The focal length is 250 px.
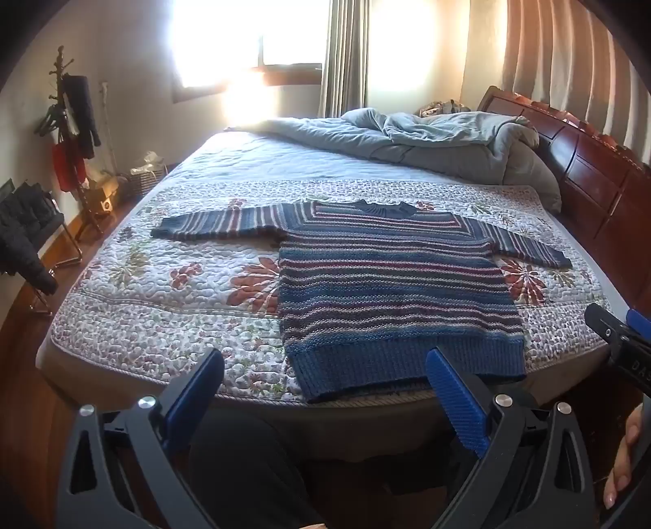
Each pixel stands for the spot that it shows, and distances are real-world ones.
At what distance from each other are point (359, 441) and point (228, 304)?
1.179 ft

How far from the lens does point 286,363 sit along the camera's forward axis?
358 millimetres

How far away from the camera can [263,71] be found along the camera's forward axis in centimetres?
153.9

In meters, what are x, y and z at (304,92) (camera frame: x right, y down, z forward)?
(-0.175, -1.573, 1.702)

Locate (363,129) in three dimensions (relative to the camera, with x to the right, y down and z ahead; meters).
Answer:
(0.214, -0.818, 1.202)

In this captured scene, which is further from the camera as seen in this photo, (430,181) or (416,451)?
(430,181)

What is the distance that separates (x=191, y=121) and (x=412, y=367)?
2.48 m

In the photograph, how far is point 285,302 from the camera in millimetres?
429

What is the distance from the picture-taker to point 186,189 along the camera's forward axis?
0.81 m

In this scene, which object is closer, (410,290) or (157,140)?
(410,290)

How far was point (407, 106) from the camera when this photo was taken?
1.77 m

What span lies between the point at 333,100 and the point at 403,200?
1453 mm

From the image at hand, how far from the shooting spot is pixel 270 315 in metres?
0.43

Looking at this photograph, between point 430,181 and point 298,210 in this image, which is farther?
point 430,181

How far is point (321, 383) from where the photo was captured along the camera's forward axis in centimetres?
33.0

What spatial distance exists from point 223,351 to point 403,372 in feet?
0.91

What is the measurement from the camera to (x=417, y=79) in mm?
1584
